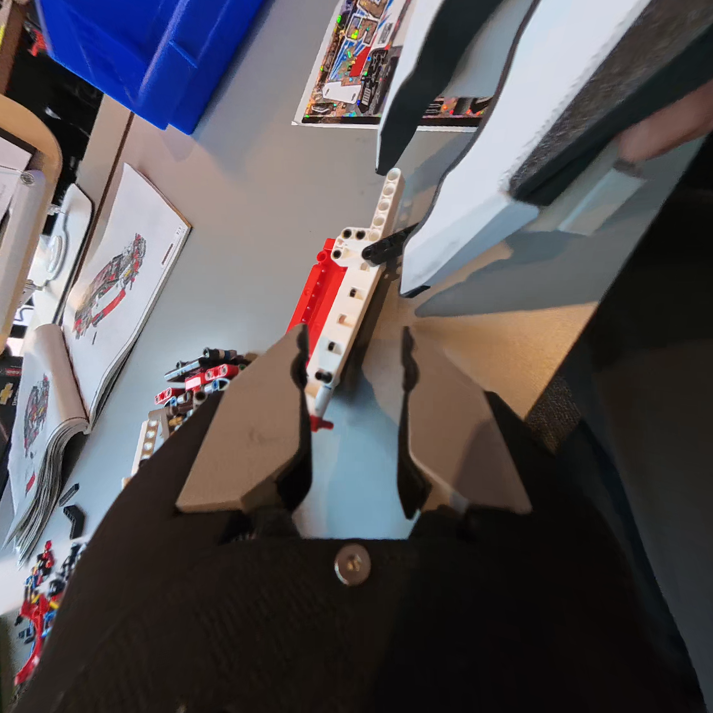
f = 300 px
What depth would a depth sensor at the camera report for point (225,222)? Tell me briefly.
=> Point (225,222) appears at a camera distance of 257 mm.
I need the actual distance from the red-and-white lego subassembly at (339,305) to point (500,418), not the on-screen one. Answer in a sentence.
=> Between the red-and-white lego subassembly at (339,305) and point (500,418), the distance is 95 mm.
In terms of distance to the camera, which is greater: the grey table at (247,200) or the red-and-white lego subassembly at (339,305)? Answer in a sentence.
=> Comparing the red-and-white lego subassembly at (339,305) and the grey table at (247,200), the more distant object is the grey table.
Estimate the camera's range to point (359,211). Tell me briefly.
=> Along the camera's viewing axis, point (359,211) is 182 mm out.
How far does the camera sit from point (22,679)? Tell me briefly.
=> Point (22,679) sits 325 mm from the camera.
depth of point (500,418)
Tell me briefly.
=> The range from the camera to point (500,418) is 83 mm.
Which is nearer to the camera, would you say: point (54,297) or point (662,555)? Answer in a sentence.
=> Between point (54,297) and point (662,555), the one that comes first in depth is point (662,555).
